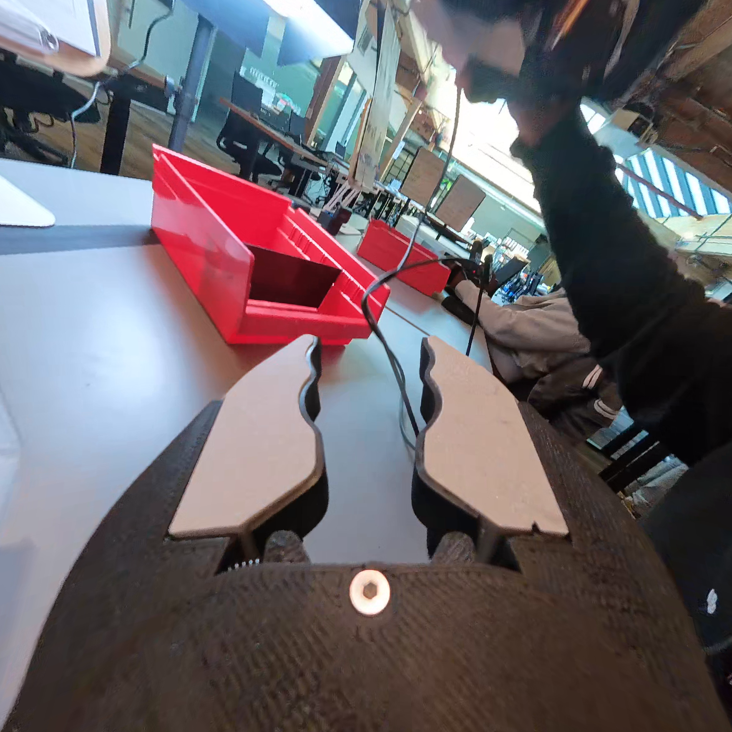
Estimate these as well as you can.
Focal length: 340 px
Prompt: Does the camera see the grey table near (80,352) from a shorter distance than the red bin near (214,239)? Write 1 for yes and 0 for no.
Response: 1

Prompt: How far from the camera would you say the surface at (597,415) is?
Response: 97.2cm

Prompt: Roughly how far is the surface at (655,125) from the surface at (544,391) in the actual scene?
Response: 444.5cm

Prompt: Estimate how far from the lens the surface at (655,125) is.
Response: 353.1cm

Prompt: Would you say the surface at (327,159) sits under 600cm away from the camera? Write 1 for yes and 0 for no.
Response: 1

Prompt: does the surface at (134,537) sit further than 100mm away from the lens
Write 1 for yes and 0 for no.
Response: 0

